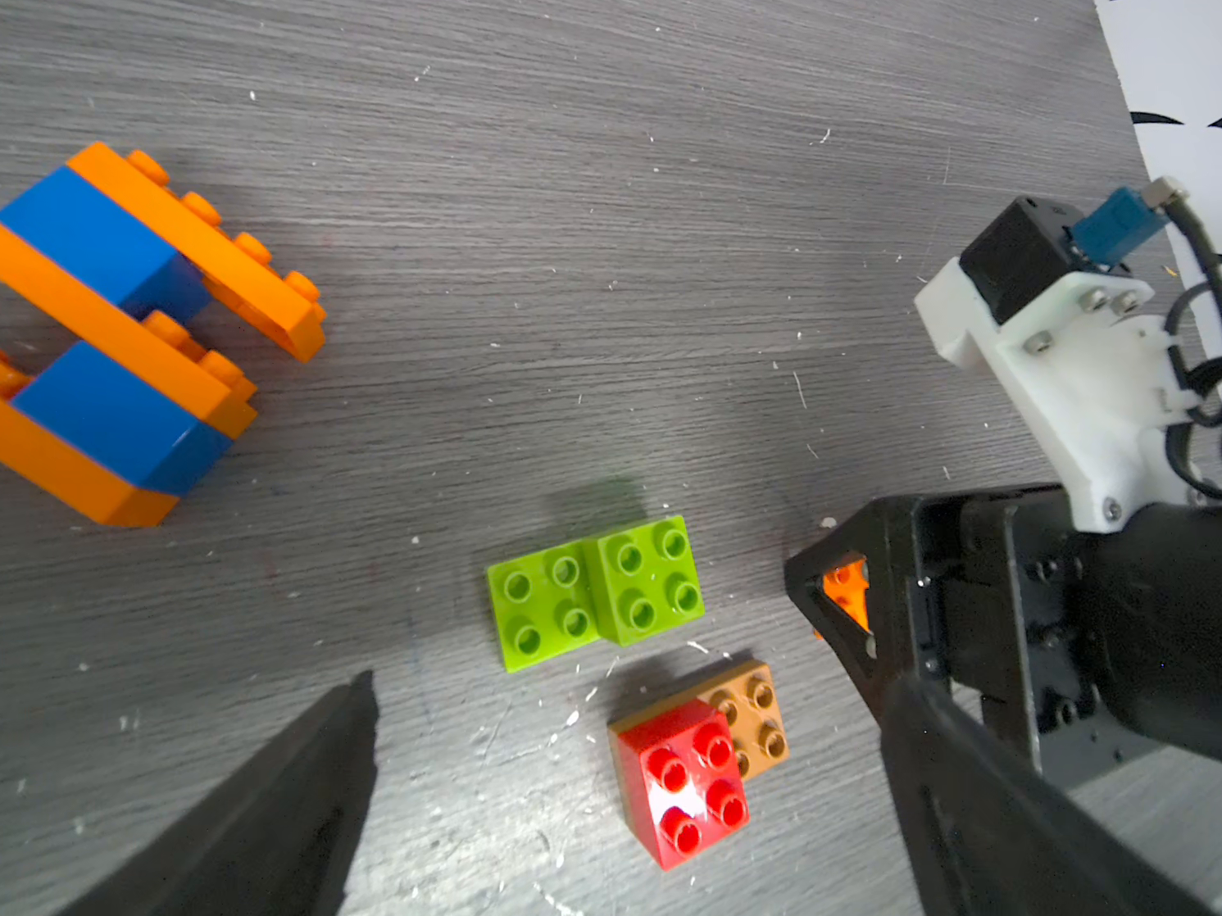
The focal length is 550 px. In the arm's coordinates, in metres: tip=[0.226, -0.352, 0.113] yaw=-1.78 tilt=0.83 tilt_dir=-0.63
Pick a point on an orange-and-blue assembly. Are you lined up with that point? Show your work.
Orange-and-blue assembly: pixel (92, 333)
Going straight down, the gripper lands at: (504, 652)
Gap right in the image ≈ -0.108 m
Gap up in the image ≈ 0.076 m
Image right, in the arm's axes = (cos(yaw), sin(yaw)) = (cos(-1.78), sin(-1.78)) = (-0.208, -0.978)
Image up, in the arm's axes = (-sin(yaw), cos(yaw)) = (0.978, -0.208)
Move = gap right × image right + gap up × image up = -0.108 × (-0.208, -0.978) + 0.076 × (0.978, -0.208) = (0.097, 0.090) m
Target = tip + move = (0.226, -0.352) + (0.097, 0.090) = (0.323, -0.262) m
Length of the move = √(0.097² + 0.090²) = 0.132 m
Lined up (within 0.02 m)? 0.132 ≥ 0.02, so no
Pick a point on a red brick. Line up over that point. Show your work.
Red brick: pixel (678, 775)
Going straight down, the gripper lands at: (504, 652)
Gap right in the image ≈ 0.052 m
Gap up in the image ≈ -0.034 m
Image right, in the arm's axes = (cos(yaw), sin(yaw)) = (cos(-1.78), sin(-1.78)) = (-0.208, -0.978)
Image up, in the arm's axes = (-sin(yaw), cos(yaw)) = (0.978, -0.208)
Move = gap right × image right + gap up × image up = 0.052 × (-0.208, -0.978) + (-0.034) × (0.978, -0.208) = (-0.044, -0.044) m
Target = tip + move = (0.226, -0.352) + (-0.044, -0.044) = (0.182, -0.396) m
Length of the move = √((-0.044)² + (-0.044)²) = 0.062 m
Lined up already (within 0.02 m)? 0.062 ≥ 0.02, so no
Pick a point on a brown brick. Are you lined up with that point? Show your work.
Brown brick: pixel (751, 718)
Going straight down, the gripper lands at: (504, 652)
Gap right in the image ≈ 0.091 m
Gap up in the image ≈ -0.026 m
Image right, in the arm's axes = (cos(yaw), sin(yaw)) = (cos(-1.78), sin(-1.78)) = (-0.208, -0.978)
Image up, in the arm's axes = (-sin(yaw), cos(yaw)) = (0.978, -0.208)
Move = gap right × image right + gap up × image up = 0.091 × (-0.208, -0.978) + (-0.026) × (0.978, -0.208) = (-0.044, -0.084) m
Target = tip + move = (0.226, -0.352) + (-0.044, -0.084) = (0.182, -0.436) m
Length of the move = √((-0.044)² + (-0.084)²) = 0.095 m
Lined up (within 0.02 m)? 0.095 ≥ 0.02, so no
